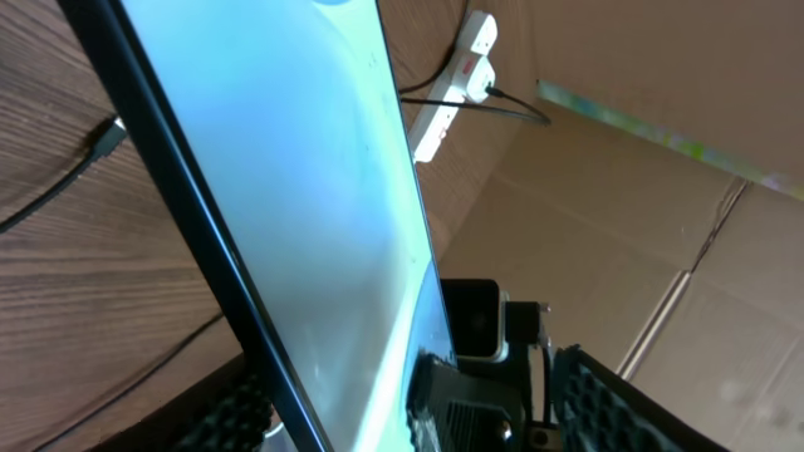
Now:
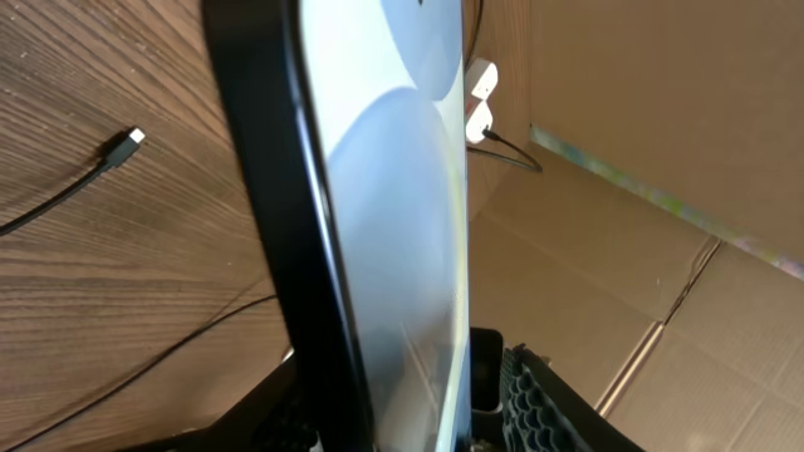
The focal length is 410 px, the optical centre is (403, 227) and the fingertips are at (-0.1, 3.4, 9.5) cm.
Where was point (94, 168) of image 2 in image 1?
[83, 159]
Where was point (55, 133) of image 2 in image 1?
[37, 126]
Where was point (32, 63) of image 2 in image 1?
[0, 53]
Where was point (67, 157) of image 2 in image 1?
[53, 150]
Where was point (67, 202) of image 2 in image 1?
[61, 196]
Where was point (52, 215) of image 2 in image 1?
[48, 211]
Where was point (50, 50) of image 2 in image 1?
[16, 37]
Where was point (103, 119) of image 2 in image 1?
[84, 108]
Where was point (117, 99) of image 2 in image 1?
[96, 85]
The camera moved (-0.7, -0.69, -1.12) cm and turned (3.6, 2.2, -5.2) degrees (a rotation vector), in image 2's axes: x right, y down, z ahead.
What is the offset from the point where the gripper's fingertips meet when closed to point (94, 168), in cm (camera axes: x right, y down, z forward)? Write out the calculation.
In image 1: (83, 159)
Lens distortion: small
Without the rotation = (83, 159) rotated by (-3.6, -2.2, 5.2) degrees = (67, 154)
Disparity in x = 67 - 94 = -27 px
Pixels from centre = 67 - 403 = -336 px
Depth = (focal length · move right - pixels from centre · move ahead) / disparity = (410 · (-0.7) - (-336) · (-1.12)) / (-27) = (-287 - 376.32) / (-27) = -663.32 / (-27) = 24.6 cm
Right of the camera ≈ -18.8 cm
Down from the camera ≈ -3.5 cm
From the fingertips = (right, down, depth) - fingertips = (-18.8, -3.5, 24.6) - (-0.1, 3.4, 9.5) = (-18.7, -6.9, 15.1) cm
Between the fingers? no
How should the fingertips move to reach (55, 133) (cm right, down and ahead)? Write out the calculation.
In image 1: (37, 126)
Lens distortion: small
Without the rotation = (37, 126) rotated by (-3.6, -2.2, 5.2) degrees = (24, 116)
Disparity in x = 24 - 55 = -31 px
Pixels from centre = 24 - 403 = -379 px
Depth = (focal length · move right - pixels from centre · move ahead) / disparity = (410 · (-0.7) - (-379) · (-1.12)) / (-31) = (-287 - 424.48) / (-31) = -711.48 / (-31) = 23.0 cm
Right of the camera ≈ -19.8 cm
Down from the camera ≈ -5.3 cm
From the fingertips = (right, down, depth) - fingertips = (-19.8, -5.3, 23.0) - (-0.1, 3.4, 9.5) = (-19.7, -8.7, 13.5) cm
Between the fingers? no
